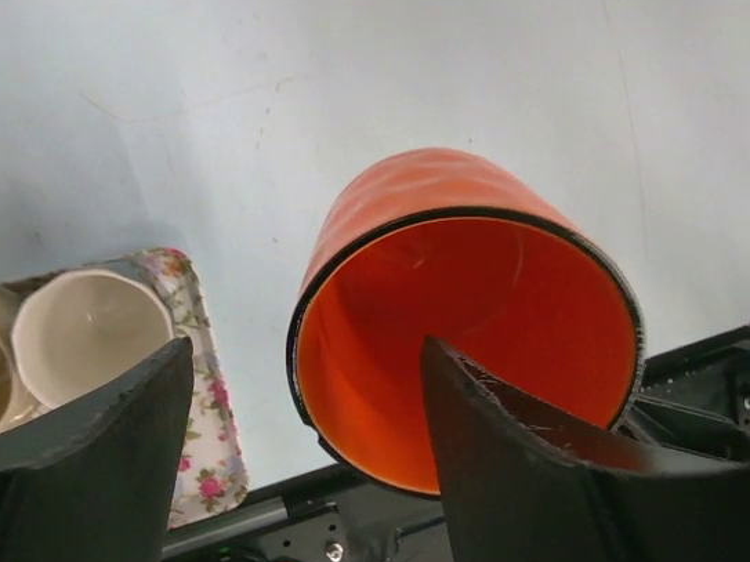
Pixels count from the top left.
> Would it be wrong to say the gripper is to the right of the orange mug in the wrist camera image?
Yes.
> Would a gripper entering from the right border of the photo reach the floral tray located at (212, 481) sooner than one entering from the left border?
No.
